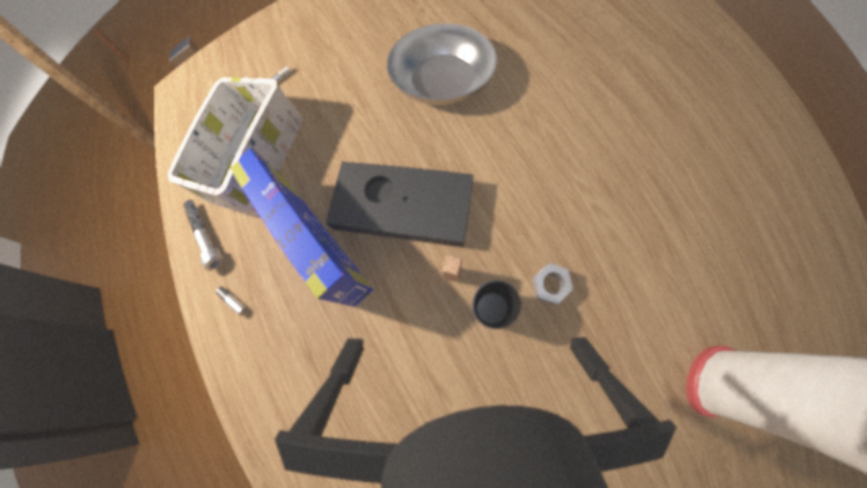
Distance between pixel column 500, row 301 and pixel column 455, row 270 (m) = 0.08
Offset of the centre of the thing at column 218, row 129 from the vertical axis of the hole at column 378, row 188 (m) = 0.22
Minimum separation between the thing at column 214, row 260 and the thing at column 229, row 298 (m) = 0.03
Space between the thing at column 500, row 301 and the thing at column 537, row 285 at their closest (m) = 0.03
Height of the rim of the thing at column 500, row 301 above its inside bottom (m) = 0.06
